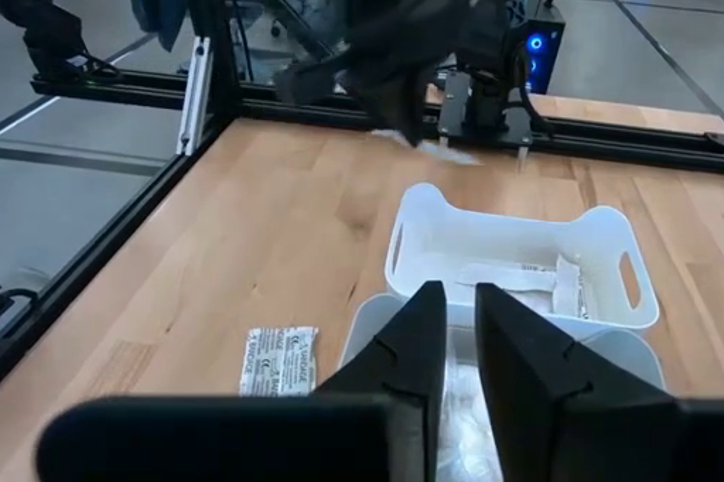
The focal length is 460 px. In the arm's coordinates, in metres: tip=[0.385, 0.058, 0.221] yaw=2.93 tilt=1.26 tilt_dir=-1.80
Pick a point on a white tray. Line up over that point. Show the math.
White tray: pixel (446, 236)
Where the gripper would land: below the picture
Gap right in the picture ≈ 0.024 m
Gap up in the picture ≈ 0.268 m
Picture right, in the arm's axes = (cos(yaw), sin(yaw)) = (cos(2.93), sin(2.93)) = (-0.978, 0.210)
Picture up, in the arm's axes = (-sin(yaw), cos(yaw)) = (-0.210, -0.978)
Move = gap right × picture right + gap up × picture up = 0.024 × (-0.978, 0.210) + 0.268 × (-0.210, -0.978) = (-0.080, -0.257) m
Target = tip + move = (0.385, 0.058) + (-0.080, -0.257) = (0.305, -0.199) m
Length of the move = √((-0.080)² + (-0.257)²) = 0.269 m
Lined up before the move (within 0.02 m)? 0.269 ≥ 0.02, so no
